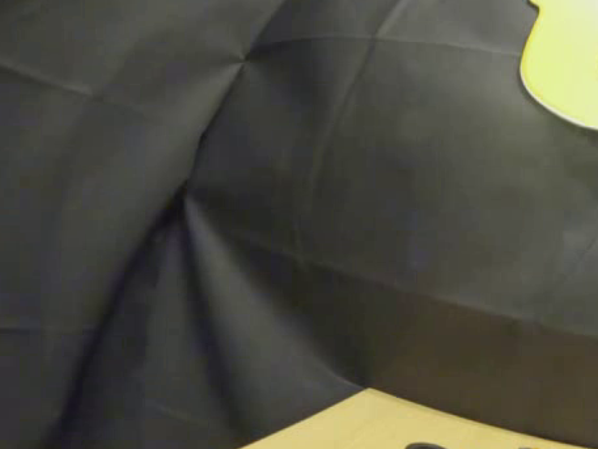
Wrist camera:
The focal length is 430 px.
Input: From the camera's viewpoint, is the surface at <571, 190> closer in than the surface at <300, 399>?
Output: Yes
Input: From the camera's viewpoint, is the surface at <295, 165> closer in than the surface at <592, 208>?
Output: No
Input: From the camera's viewpoint, is the surface at <272, 7> closer in than the surface at <344, 162>?
Output: No
